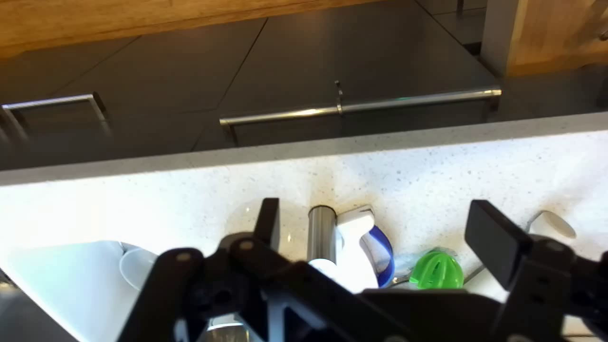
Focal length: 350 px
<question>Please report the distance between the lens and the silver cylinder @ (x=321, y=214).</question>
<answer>402 mm.</answer>
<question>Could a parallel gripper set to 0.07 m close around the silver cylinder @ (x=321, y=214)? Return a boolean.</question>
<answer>True</answer>
